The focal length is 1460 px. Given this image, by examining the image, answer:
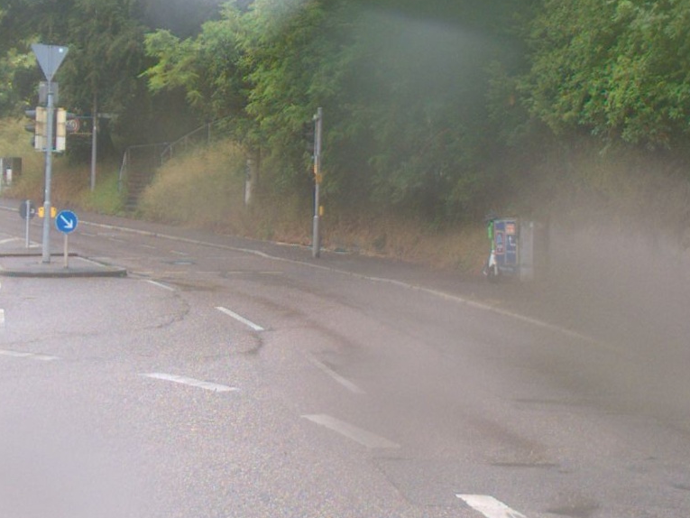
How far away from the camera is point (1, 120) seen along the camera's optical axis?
67.4 meters

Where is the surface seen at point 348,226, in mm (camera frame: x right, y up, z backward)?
(88, 761, -36392)

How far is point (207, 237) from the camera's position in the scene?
39506mm

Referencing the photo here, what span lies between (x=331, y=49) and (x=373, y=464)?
86.0 feet

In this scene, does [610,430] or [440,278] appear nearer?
[610,430]

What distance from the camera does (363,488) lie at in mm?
8454

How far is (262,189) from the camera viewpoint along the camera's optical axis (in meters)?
42.3

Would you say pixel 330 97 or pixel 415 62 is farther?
pixel 330 97

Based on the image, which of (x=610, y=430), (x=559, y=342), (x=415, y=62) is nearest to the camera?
(x=610, y=430)

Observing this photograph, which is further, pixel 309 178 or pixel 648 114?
pixel 309 178

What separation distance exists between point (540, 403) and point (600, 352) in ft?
14.4

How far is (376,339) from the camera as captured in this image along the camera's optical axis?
17.7 metres

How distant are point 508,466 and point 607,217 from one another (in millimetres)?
15217

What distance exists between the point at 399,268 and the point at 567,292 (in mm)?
6632

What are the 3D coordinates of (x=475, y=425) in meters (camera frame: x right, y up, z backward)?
(1.00, -1.21, -11.19)

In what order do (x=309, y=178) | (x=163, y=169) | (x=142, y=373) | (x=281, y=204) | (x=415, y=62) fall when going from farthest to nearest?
(x=163, y=169), (x=281, y=204), (x=309, y=178), (x=415, y=62), (x=142, y=373)

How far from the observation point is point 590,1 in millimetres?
21092

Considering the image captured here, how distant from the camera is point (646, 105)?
1996 centimetres

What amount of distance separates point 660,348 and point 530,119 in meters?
8.75

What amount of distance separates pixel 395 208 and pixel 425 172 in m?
3.52

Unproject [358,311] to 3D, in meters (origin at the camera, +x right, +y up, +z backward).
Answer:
(0.20, -0.74, -21.34)

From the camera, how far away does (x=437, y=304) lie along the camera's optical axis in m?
22.9

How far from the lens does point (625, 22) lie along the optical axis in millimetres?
20755
